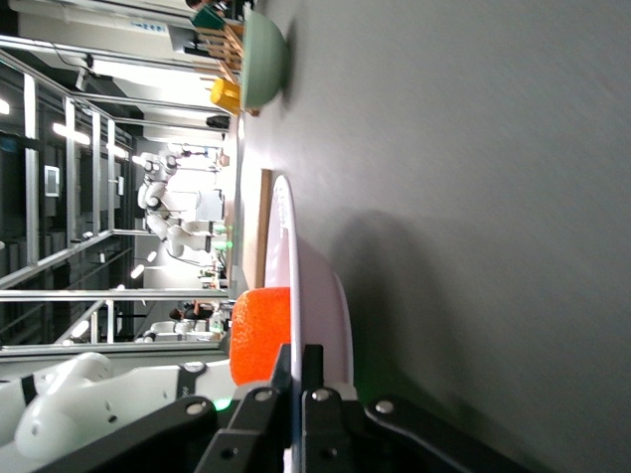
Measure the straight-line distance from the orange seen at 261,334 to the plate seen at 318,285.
~1.6 in
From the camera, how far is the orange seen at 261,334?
~7.5 in
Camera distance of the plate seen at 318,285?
~7.0 in
